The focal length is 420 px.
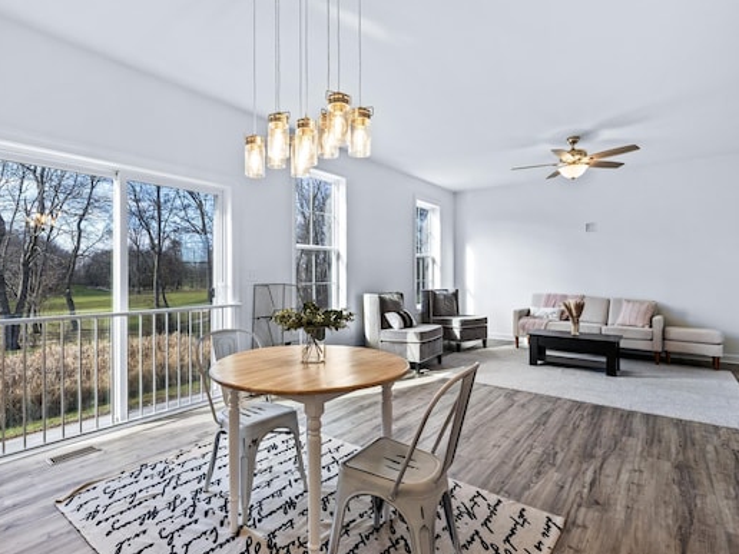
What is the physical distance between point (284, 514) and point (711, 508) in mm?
2160

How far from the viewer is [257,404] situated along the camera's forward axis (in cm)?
232

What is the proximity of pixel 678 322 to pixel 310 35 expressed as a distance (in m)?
6.22

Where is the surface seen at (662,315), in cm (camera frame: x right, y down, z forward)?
(414, 55, 624)

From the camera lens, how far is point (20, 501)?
2.13 meters

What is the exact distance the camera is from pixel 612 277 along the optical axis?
21.9 feet

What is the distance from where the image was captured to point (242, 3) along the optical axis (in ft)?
8.08

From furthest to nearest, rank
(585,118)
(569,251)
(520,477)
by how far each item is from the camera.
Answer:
(569,251)
(585,118)
(520,477)

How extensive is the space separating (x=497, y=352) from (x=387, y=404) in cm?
461

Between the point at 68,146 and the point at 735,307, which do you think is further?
the point at 735,307

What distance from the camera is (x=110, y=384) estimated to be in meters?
3.19

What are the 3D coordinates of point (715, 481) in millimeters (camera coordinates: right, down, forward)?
(1981, 1177, 2545)

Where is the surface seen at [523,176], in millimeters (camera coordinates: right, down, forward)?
(2472, -1616, 6971)

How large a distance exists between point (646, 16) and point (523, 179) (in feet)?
15.0

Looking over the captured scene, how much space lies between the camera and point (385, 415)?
2128mm

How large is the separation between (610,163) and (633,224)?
2142mm

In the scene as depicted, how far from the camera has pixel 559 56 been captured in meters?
3.15

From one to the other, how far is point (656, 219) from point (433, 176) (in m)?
3.26

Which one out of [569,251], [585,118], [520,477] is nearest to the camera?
[520,477]

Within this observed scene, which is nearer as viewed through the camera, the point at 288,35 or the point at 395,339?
the point at 288,35

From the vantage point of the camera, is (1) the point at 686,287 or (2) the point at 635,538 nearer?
(2) the point at 635,538

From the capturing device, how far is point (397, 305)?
573 centimetres

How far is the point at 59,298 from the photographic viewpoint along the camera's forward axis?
115 inches
